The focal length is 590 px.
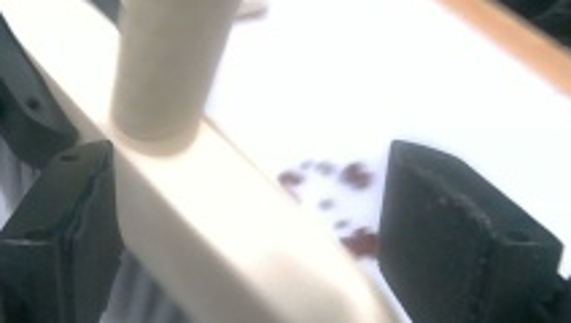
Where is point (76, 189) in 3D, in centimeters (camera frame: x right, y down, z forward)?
(-2.9, 0.4, 7.8)

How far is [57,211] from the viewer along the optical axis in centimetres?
7.3

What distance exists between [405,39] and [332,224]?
0.222 metres

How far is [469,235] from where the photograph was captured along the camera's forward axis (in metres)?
0.081

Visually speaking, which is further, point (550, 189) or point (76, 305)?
point (550, 189)

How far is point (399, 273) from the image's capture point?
0.101m

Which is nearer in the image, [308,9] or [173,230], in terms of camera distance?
[173,230]

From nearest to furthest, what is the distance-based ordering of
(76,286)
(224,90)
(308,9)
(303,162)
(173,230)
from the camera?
(76,286) < (173,230) < (303,162) < (224,90) < (308,9)

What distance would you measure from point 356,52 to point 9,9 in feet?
1.095

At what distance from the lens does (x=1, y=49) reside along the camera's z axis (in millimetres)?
138

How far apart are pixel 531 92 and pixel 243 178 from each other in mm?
383

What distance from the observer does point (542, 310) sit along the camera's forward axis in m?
0.077

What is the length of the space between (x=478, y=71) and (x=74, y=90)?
392mm

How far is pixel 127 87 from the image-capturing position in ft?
0.405

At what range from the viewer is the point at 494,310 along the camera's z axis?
0.257ft

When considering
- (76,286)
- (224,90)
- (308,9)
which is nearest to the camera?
(76,286)

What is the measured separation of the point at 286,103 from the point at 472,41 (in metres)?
0.202

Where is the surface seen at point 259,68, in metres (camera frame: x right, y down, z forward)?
(-0.019, -0.066, 0.416)

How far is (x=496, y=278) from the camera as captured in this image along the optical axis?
0.253 ft

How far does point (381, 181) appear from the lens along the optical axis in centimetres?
36.3

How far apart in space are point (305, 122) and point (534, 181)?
150 millimetres

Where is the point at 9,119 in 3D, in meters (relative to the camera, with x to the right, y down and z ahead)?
(-0.068, -0.010, 0.137)

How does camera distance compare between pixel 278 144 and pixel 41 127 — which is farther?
pixel 278 144
